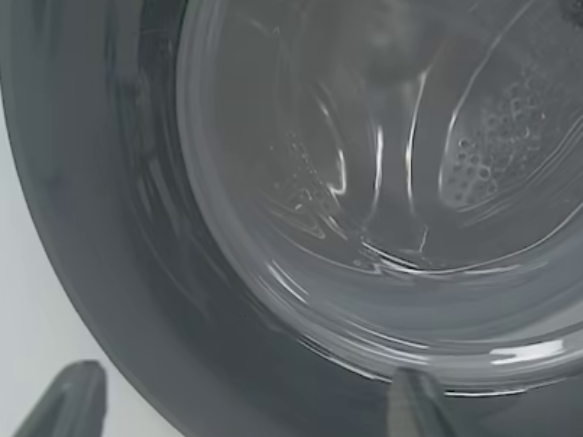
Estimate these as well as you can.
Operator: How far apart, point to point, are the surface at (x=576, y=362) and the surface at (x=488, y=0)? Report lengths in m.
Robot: 0.21 m
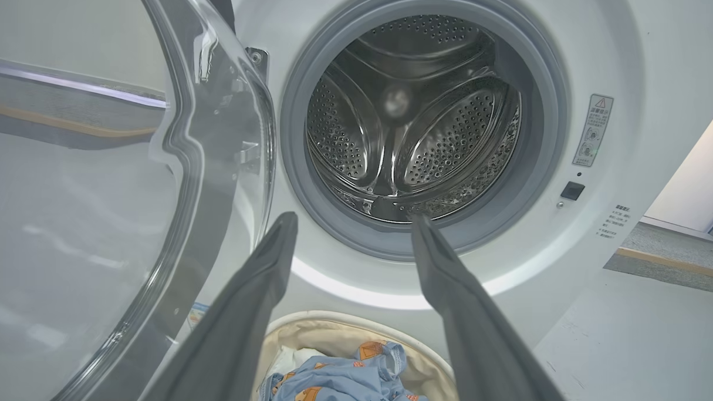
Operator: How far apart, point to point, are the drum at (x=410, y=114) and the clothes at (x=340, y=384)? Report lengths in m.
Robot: 0.49 m
